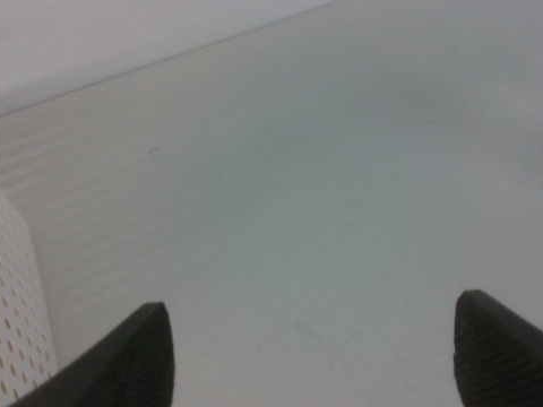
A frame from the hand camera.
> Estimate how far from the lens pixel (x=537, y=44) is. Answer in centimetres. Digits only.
54.7
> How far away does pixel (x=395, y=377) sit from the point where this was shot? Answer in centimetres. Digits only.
36.5
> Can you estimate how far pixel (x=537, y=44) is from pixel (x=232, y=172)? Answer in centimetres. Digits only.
36.4
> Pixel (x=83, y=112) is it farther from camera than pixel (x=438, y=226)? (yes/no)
Yes.
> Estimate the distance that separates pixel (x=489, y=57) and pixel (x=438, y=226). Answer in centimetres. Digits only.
23.0
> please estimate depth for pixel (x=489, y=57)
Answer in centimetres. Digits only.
54.3
